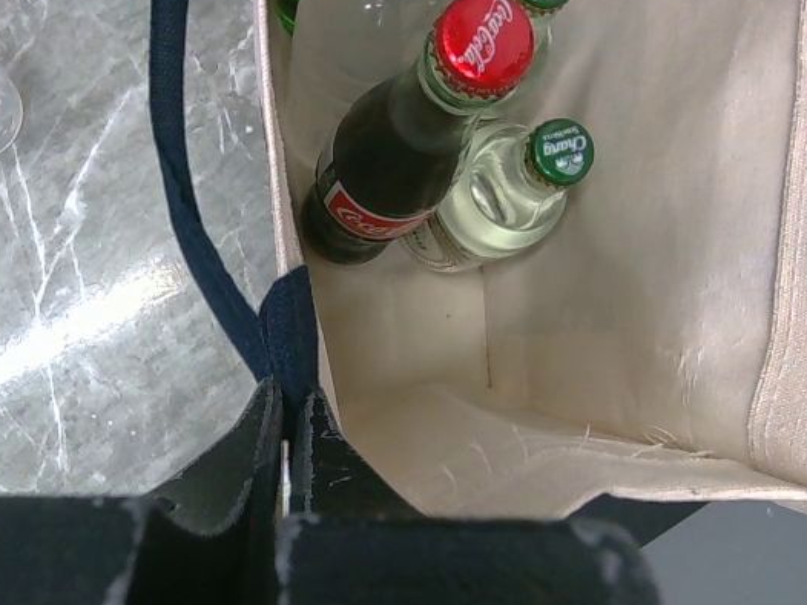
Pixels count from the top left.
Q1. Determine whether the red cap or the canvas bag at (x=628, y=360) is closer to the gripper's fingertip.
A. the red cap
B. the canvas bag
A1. A. the red cap

